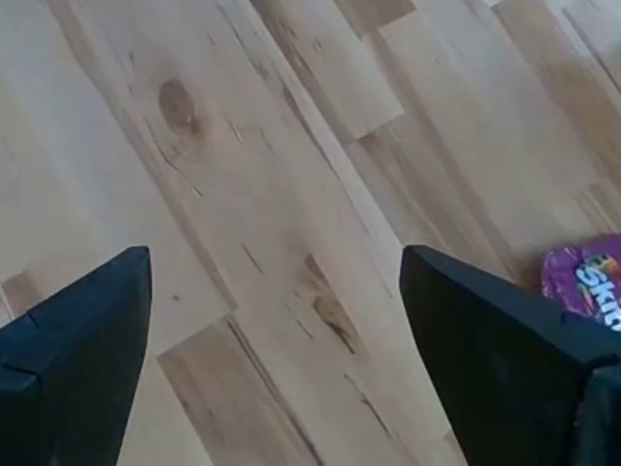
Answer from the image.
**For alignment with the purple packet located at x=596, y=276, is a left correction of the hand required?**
Nope

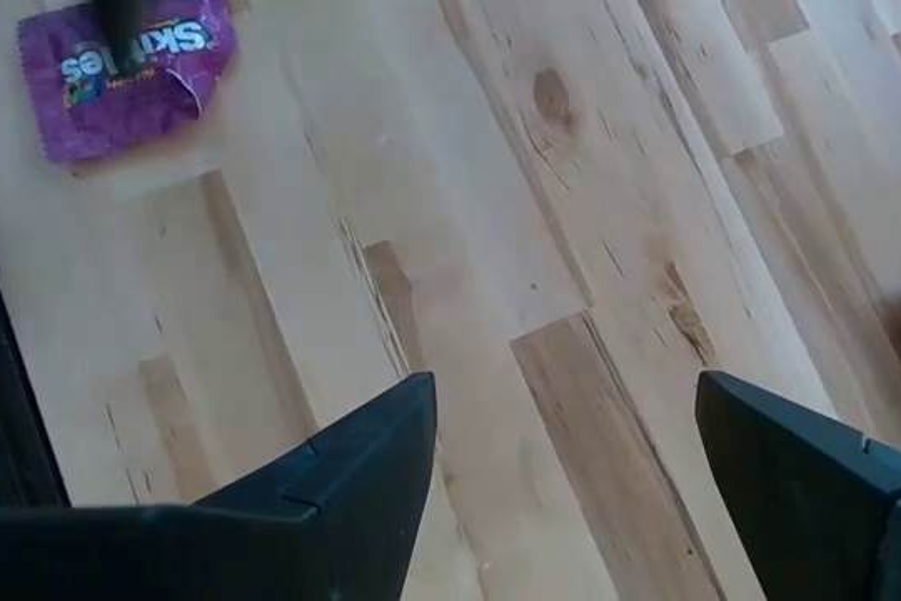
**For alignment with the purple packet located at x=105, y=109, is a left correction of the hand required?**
Yep

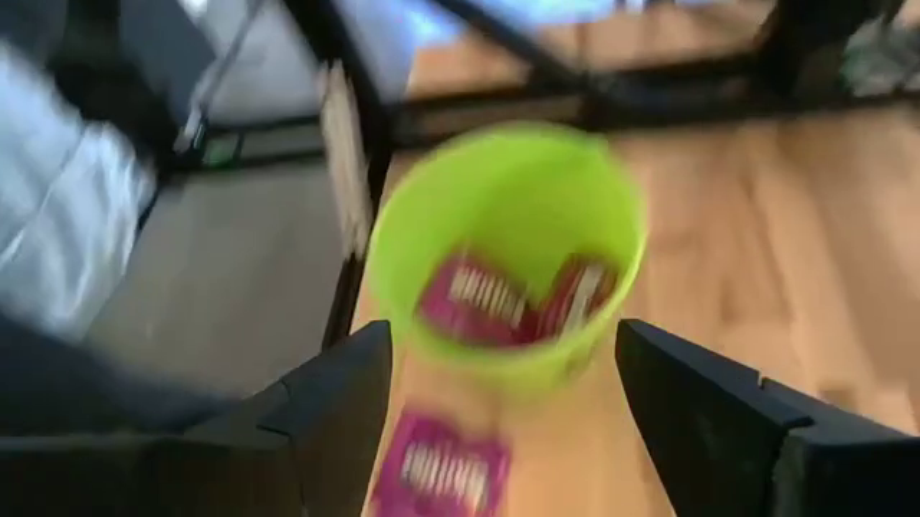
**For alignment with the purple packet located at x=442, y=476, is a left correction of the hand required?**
Yep

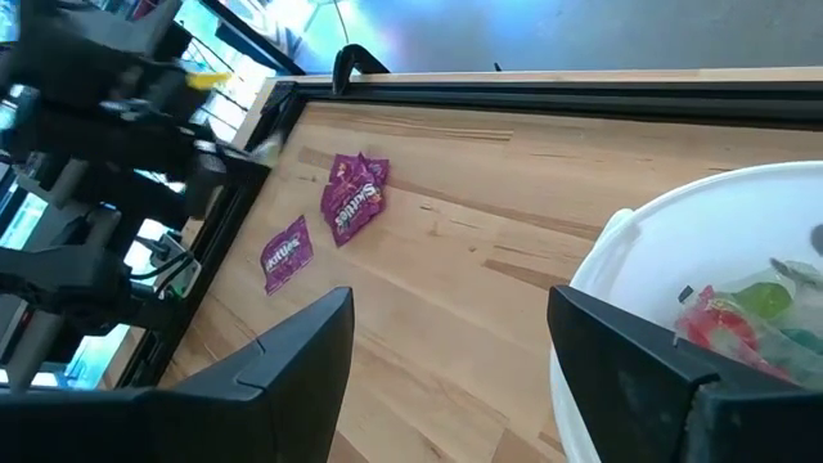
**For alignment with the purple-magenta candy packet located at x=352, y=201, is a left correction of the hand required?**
Yep

